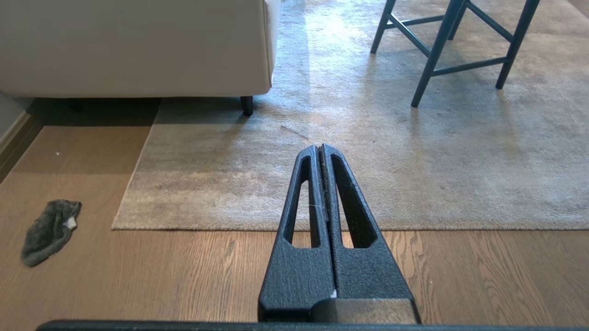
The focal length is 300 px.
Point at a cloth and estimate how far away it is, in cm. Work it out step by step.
Position in the image: (50, 231)
Edge pixels: (35, 220), (66, 243)
Size in pixels = sqrt((66 - 35)**2 + (243 - 220)**2) = 39 px
Actual size ~ 10.0 cm
Distance = focal length * actual size / size in pixels = 300 * 10.0 / 39 = 76.9 cm
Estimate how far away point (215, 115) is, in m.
1.069
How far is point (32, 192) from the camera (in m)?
0.890
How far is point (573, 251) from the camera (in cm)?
77.9
